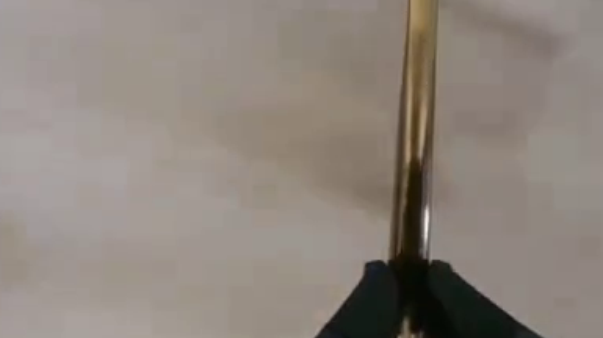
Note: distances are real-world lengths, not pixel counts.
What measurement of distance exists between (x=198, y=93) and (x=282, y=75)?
0.102 ft

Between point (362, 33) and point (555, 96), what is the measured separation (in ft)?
0.229

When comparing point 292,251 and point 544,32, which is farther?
point 292,251

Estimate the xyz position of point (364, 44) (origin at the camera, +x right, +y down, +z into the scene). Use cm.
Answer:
(2.2, -4.2, 17.4)

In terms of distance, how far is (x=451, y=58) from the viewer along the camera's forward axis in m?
0.171

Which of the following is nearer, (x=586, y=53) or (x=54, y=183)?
(x=586, y=53)

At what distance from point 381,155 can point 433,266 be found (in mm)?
87

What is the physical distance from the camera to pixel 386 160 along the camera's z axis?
182 mm

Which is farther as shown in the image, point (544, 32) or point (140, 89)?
point (140, 89)

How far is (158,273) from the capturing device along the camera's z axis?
20.5 cm

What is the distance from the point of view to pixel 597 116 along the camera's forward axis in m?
0.167

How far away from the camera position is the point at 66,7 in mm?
187

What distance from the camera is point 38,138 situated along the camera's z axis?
0.655 feet

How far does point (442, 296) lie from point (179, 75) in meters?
0.135

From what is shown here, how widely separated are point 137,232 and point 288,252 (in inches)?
2.34

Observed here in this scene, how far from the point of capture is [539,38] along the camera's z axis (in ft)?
0.541

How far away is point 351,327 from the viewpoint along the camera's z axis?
0.236 ft

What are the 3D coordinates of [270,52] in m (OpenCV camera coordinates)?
(-0.010, -0.040, 0.180)

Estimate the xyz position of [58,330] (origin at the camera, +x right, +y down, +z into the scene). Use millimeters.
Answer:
(-100, 68, 217)

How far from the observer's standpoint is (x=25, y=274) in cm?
21.3

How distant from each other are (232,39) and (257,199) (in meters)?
0.058
